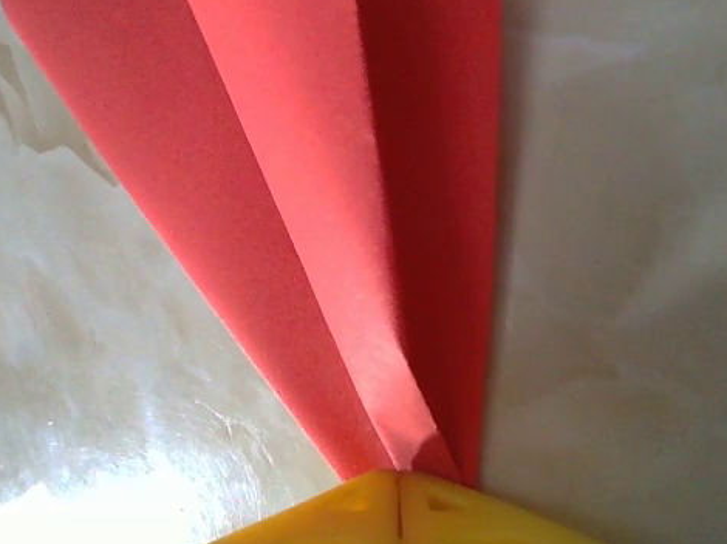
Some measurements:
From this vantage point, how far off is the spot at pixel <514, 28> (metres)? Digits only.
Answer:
0.065
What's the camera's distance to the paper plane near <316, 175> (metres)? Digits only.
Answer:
0.081
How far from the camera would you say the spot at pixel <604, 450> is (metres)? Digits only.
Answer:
0.072
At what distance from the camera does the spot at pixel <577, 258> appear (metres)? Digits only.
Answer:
0.068
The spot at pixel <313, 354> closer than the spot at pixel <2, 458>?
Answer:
yes
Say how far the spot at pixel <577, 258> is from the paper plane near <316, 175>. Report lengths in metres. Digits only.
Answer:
0.035
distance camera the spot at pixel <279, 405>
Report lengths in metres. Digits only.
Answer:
0.106
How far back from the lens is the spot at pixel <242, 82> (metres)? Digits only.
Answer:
0.087
